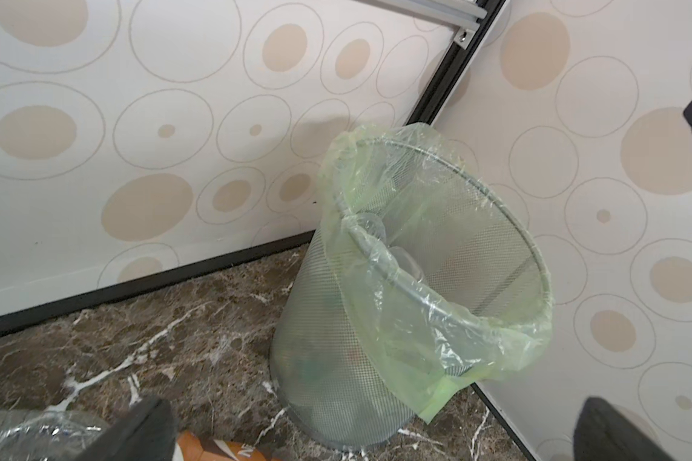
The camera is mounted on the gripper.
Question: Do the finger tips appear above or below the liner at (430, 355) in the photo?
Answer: Below

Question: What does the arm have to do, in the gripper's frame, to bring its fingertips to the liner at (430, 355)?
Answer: 1.9 in right, 6.3 in down, 6.6 in forward

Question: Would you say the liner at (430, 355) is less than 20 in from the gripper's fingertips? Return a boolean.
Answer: True

